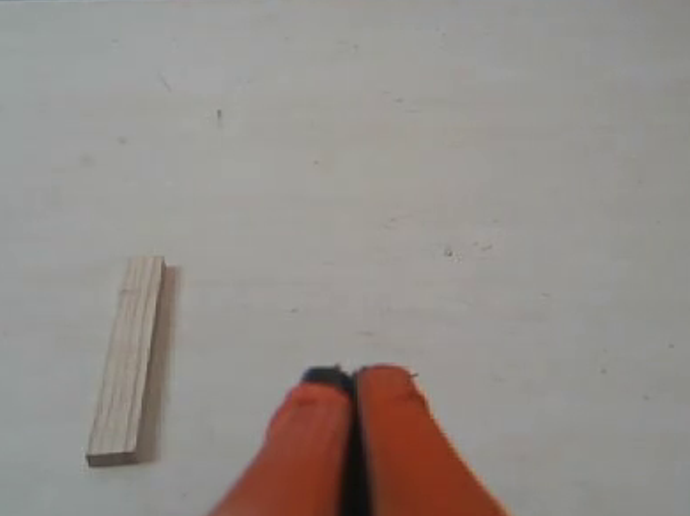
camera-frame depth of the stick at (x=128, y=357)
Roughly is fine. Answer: 0.36 m.
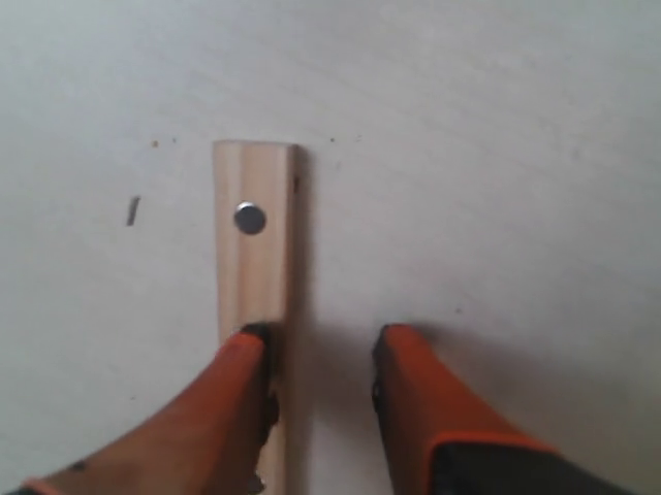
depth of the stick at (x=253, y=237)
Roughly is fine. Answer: 0.11 m.
